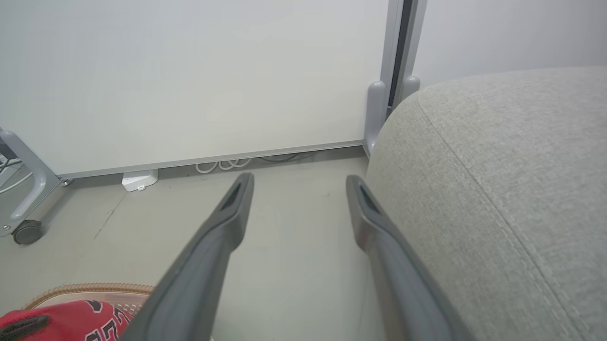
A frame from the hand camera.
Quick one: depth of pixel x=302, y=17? Roughly 17.2 inches
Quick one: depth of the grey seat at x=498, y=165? Roughly 6.5 inches
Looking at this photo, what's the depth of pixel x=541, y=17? Roughly 17.7 inches
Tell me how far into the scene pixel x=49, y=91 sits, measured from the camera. Roughly 19.4 inches
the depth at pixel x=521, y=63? Roughly 20.4 inches
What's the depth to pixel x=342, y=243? Roughly 19.7 inches
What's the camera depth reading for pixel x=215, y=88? Roughly 20.3 inches
